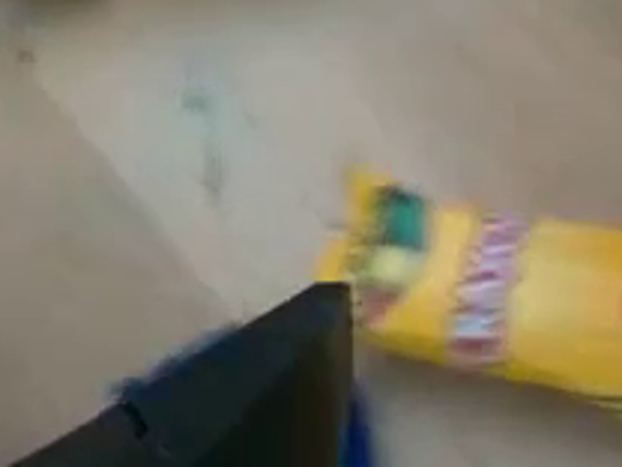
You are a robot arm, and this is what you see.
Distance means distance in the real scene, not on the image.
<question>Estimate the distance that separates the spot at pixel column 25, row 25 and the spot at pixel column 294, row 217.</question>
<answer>Measured point to point, the spot at pixel column 25, row 25 and the spot at pixel column 294, row 217 are 93 mm apart.</answer>
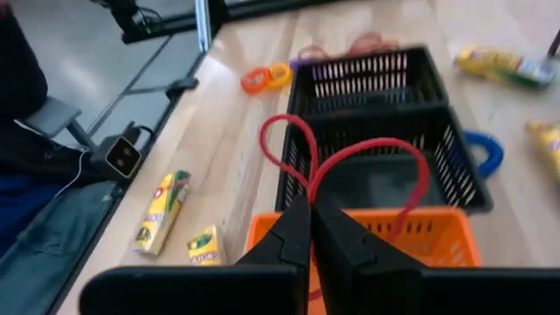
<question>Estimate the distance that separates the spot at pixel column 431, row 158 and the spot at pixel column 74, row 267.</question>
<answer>Measured point to point, the spot at pixel column 431, row 158 and the spot at pixel column 74, row 267 are 402 mm apart.</answer>
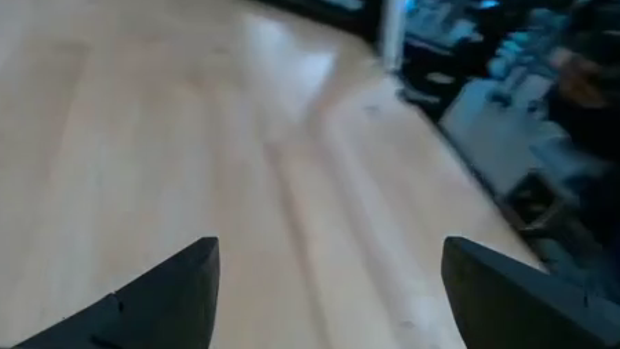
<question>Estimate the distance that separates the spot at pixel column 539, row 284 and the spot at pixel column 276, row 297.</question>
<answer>Measured point to point, the spot at pixel column 539, row 284 and the spot at pixel column 276, row 297 are 169 mm apart.</answer>
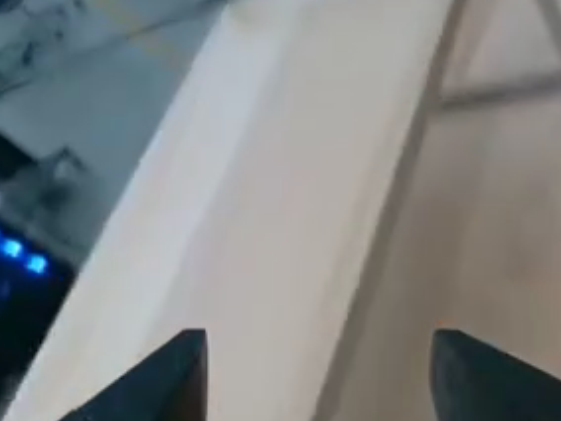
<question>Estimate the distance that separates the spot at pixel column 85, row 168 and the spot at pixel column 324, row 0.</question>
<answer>Measured point to point, the spot at pixel column 85, row 168 and the spot at pixel column 324, row 0 are 2884 mm apart.</answer>
